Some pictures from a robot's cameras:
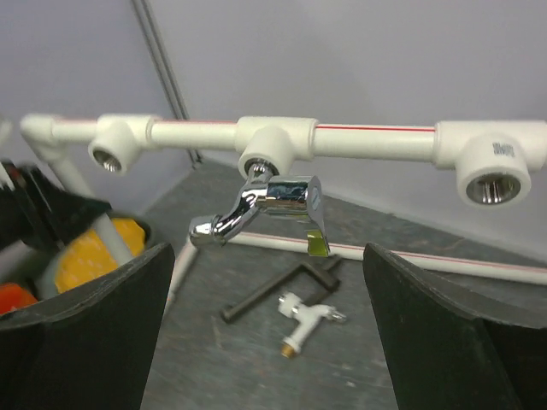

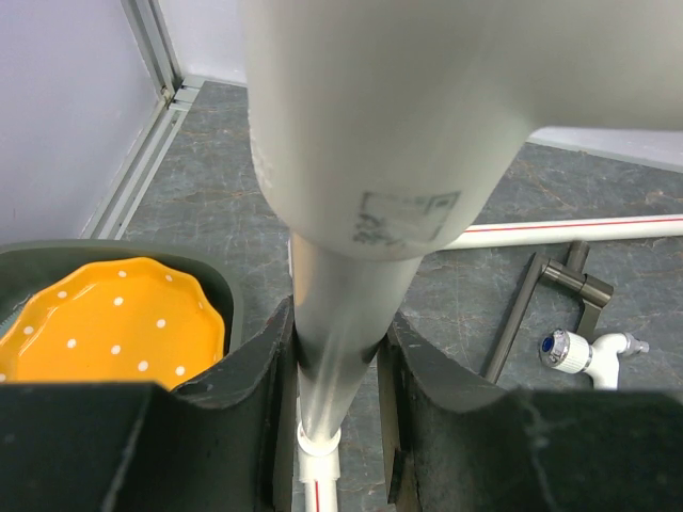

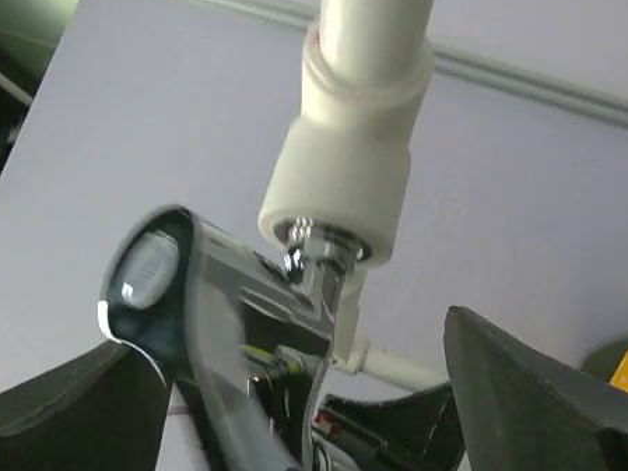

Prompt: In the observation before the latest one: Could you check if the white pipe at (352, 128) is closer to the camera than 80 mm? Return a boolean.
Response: True

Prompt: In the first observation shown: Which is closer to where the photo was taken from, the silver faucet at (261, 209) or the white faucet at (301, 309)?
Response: silver faucet

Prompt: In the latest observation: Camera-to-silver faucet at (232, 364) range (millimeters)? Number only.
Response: 108

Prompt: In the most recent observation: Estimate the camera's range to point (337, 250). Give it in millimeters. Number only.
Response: 145

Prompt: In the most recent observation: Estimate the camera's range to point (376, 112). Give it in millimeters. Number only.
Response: 135

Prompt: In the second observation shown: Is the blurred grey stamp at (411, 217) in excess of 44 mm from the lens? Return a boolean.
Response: True

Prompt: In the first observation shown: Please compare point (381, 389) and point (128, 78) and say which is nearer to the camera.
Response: point (381, 389)

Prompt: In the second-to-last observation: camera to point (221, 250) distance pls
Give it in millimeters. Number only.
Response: 444

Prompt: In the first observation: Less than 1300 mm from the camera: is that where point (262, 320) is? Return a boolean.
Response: True

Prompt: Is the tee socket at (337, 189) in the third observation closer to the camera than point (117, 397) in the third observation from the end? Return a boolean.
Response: False

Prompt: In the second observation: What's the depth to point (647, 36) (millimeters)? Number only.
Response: 42

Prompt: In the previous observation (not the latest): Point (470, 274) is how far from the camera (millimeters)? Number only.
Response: 451

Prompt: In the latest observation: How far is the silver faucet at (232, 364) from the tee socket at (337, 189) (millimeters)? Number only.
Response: 55

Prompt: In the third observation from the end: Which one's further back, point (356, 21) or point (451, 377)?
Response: point (356, 21)

